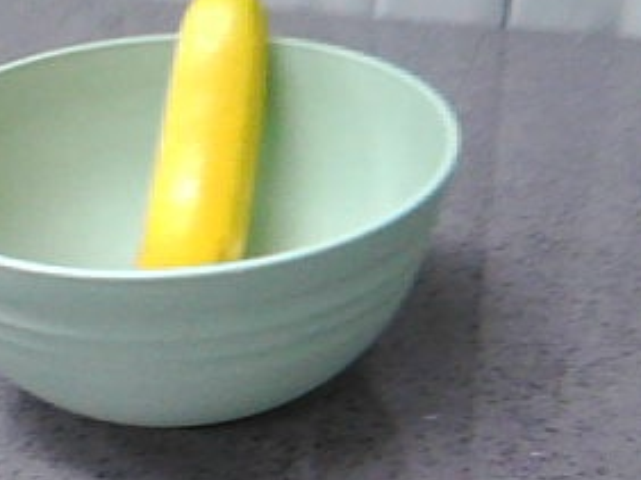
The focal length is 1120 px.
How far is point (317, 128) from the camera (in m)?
0.468
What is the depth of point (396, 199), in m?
0.428
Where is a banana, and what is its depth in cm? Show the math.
Position in the image: (198, 205)
Opposite edges: (164, 114), (261, 130)
Size in pixels = √((261 − 164)² + (130 − 114)²) = 98 px
True size ≈ 3.8 cm
Depth = focal length × true size ÷ size in pixels = 1120 × 3.8 ÷ 98 = 43.4 cm
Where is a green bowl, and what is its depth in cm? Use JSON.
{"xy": [23, 169], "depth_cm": 45.4}
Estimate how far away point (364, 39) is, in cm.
75.2
